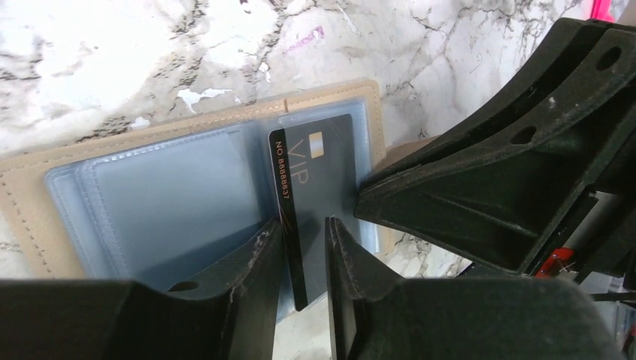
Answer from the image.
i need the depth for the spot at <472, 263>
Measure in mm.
282 mm

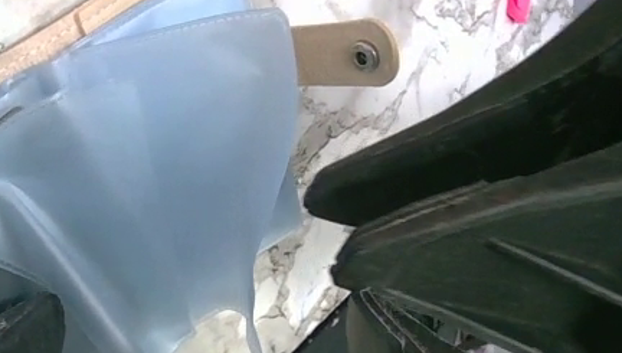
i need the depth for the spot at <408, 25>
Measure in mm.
321 mm

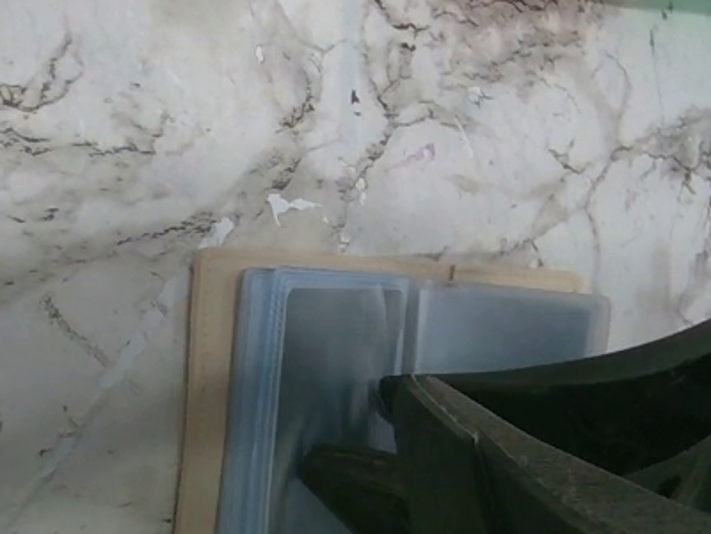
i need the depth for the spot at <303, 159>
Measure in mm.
236 mm

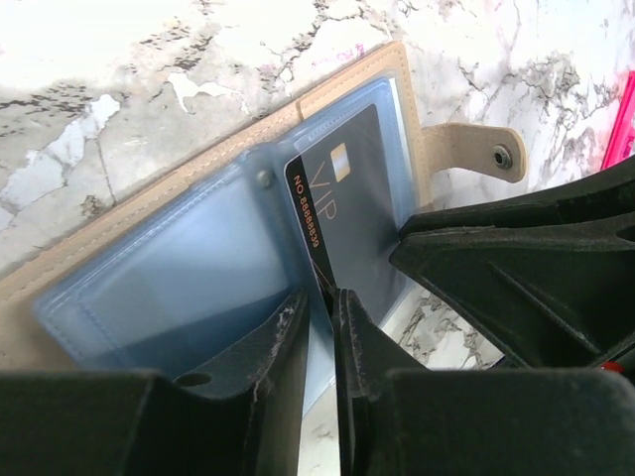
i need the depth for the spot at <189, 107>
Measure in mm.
117 mm

